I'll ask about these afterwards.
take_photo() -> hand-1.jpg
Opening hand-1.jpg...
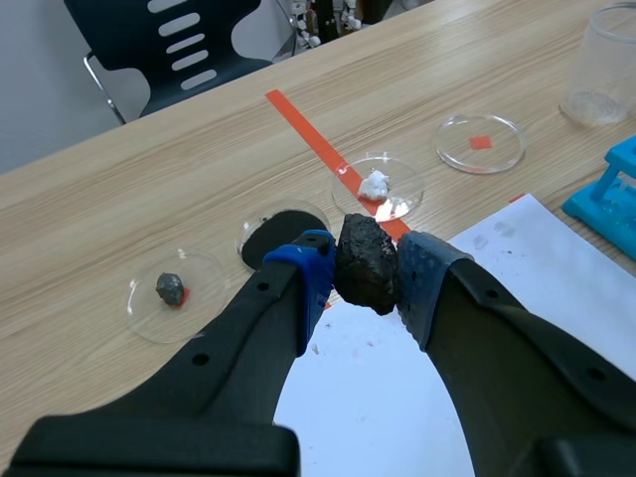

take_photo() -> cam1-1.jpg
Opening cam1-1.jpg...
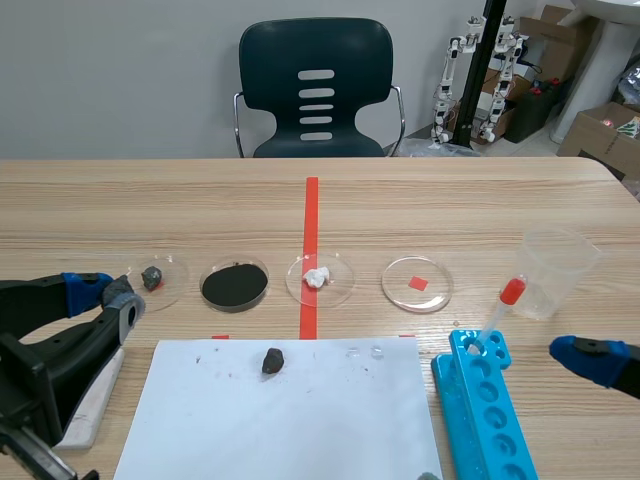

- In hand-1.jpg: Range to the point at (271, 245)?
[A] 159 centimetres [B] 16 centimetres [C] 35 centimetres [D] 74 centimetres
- C
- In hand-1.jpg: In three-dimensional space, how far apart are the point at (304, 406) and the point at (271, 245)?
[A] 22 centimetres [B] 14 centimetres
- B
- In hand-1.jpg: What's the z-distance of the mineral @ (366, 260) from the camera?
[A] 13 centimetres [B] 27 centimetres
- A
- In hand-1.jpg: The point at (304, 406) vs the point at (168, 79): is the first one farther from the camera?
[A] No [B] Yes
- A
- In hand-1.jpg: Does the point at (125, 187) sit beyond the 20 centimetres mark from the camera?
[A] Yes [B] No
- A
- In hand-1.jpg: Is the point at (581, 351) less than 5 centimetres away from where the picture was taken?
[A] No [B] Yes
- A
